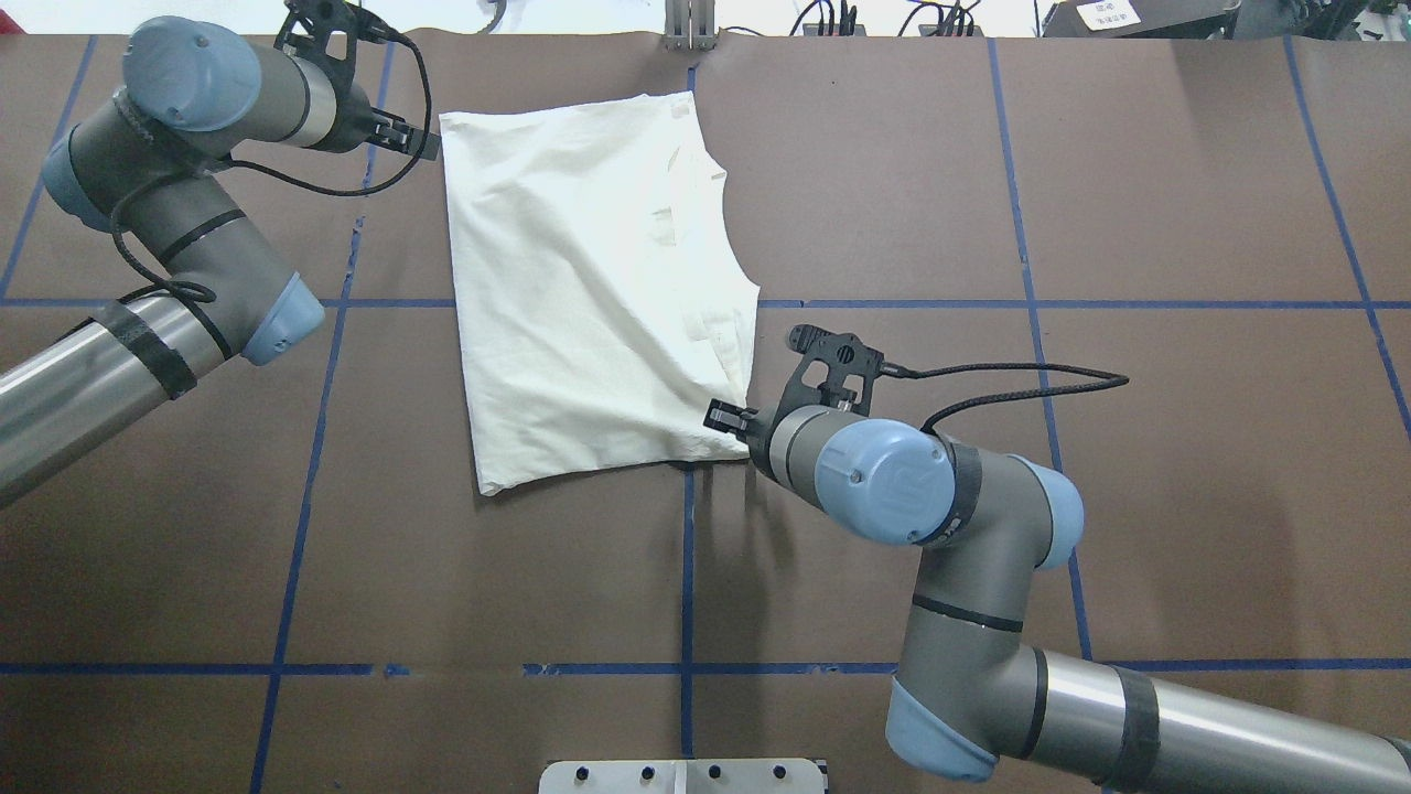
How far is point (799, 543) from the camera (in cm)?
79.8
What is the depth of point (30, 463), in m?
0.53
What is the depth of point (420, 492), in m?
0.82
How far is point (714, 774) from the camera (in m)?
0.71
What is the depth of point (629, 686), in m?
0.75
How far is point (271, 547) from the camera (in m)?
0.79
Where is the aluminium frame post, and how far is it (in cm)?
(688, 24), 99.0 cm
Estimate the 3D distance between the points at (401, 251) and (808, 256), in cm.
48.7
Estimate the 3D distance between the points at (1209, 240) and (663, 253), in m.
0.66
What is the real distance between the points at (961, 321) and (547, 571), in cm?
54.0
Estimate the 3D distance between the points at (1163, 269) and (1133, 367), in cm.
14.5
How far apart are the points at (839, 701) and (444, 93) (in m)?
0.87
